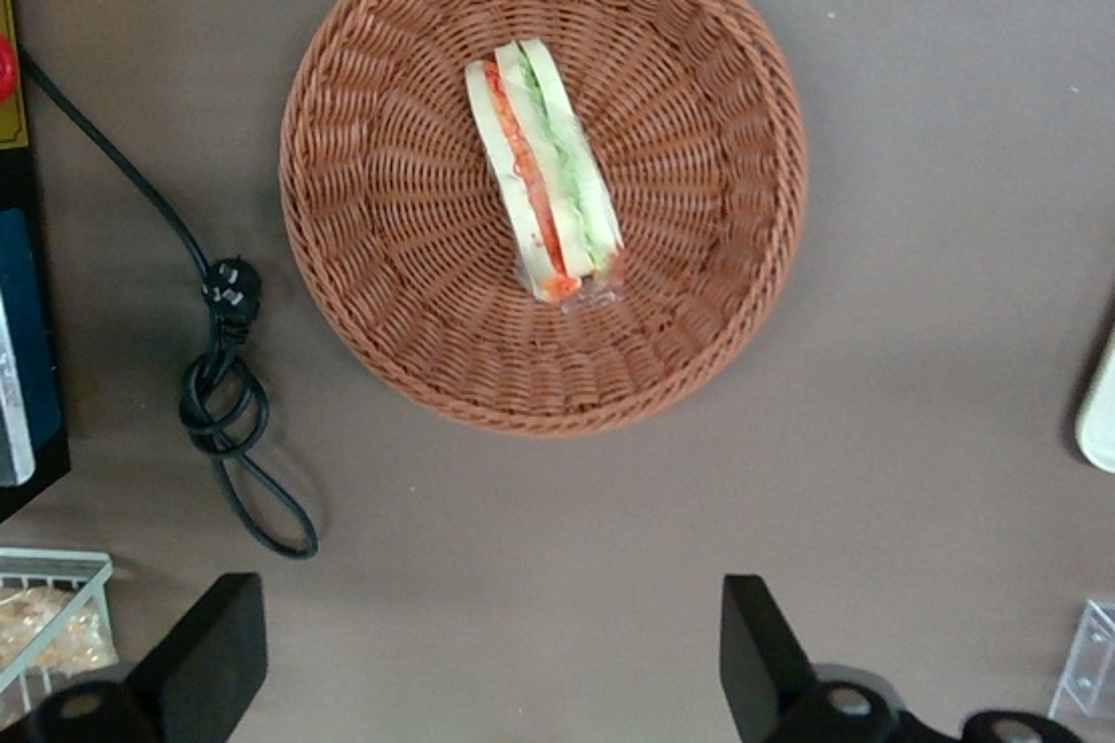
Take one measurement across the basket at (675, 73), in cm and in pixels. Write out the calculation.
Physical span ≈ 28.9 cm
Opposite edges: (280, 169), (804, 169)
Span in pixels = 804 - 280 = 524 px
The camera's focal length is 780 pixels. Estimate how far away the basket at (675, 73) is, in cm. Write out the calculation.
Depth = focal length * physical span / span in pixels = 780 * 28.9 / 524 = 43.0 cm
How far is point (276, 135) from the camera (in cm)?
48.5
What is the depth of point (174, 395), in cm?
54.5
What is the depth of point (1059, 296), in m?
0.496
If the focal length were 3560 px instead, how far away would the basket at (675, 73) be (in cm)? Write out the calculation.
Depth = focal length * physical span / span in pixels = 3560 * 28.9 / 524 = 196.3 cm
